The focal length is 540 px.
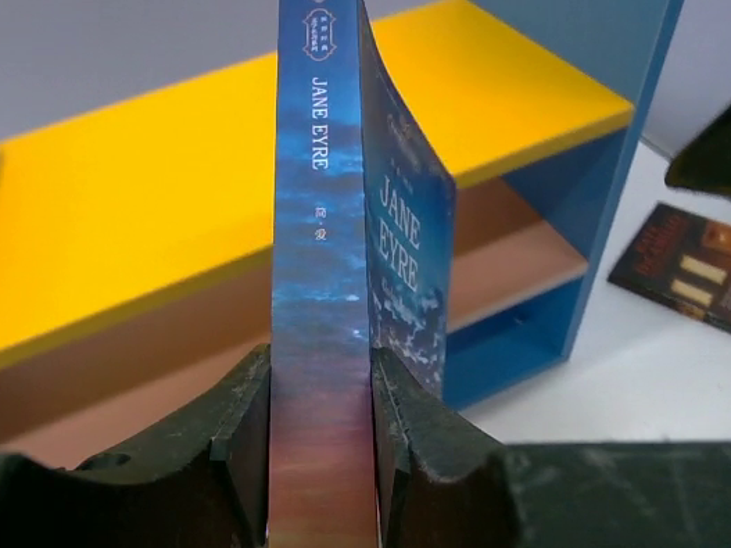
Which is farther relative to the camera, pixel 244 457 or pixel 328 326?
pixel 328 326

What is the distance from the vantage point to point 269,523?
11.0 cm

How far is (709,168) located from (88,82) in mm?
538

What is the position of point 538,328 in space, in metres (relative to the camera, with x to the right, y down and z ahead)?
(0.167, 0.052, 0.527)

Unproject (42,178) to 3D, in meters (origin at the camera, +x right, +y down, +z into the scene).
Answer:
(-0.200, -0.059, 0.328)

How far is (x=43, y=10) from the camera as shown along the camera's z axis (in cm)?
47.8

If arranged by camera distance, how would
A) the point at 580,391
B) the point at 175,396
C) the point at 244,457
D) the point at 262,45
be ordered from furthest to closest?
the point at 262,45, the point at 580,391, the point at 175,396, the point at 244,457

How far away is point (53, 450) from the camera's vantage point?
347 mm

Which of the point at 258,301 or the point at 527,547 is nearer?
the point at 527,547

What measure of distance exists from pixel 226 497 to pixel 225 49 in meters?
0.57

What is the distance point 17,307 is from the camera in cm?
25.7

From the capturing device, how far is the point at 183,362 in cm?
38.2

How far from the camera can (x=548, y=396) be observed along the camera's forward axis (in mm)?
495

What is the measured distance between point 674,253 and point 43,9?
0.65m

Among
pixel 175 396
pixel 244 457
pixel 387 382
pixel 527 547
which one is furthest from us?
pixel 175 396

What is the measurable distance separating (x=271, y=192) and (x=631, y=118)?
213 millimetres

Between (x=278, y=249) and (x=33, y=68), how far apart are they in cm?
50.5

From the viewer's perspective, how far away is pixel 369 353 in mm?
124

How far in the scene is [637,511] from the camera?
0.03m

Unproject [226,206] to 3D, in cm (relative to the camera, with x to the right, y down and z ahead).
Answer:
(-7.5, -3.6, 29.1)

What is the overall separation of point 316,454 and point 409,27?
14.61 inches

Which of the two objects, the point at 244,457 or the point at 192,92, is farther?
the point at 192,92

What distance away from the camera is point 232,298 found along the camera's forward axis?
1.363 feet
